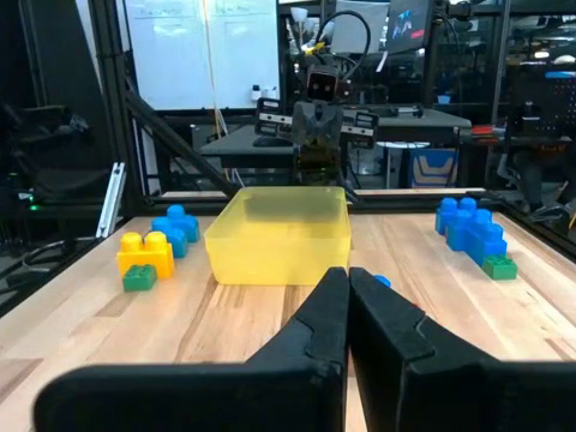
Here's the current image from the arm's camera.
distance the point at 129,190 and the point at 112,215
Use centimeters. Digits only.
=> 7.8
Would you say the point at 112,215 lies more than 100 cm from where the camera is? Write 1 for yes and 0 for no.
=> 0
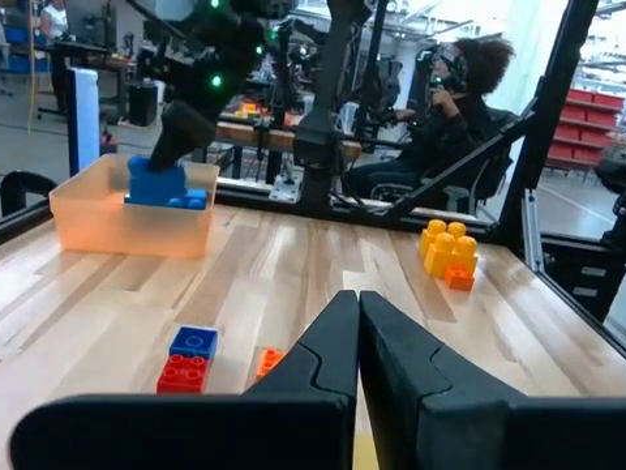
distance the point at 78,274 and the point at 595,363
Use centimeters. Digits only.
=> 56.7
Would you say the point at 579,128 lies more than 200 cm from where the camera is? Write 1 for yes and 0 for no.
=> 1
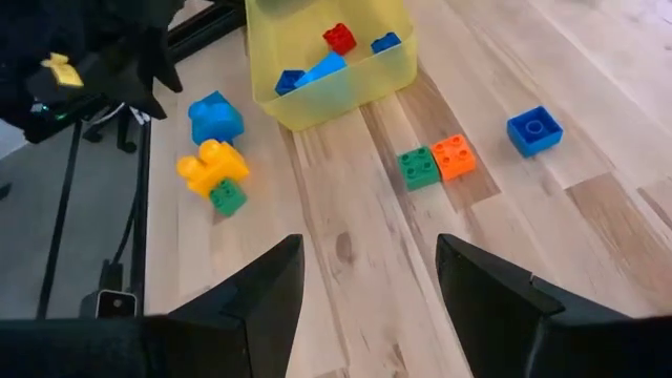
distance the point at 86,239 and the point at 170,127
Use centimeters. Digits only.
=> 174.1
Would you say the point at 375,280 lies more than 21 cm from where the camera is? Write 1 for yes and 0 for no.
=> 1
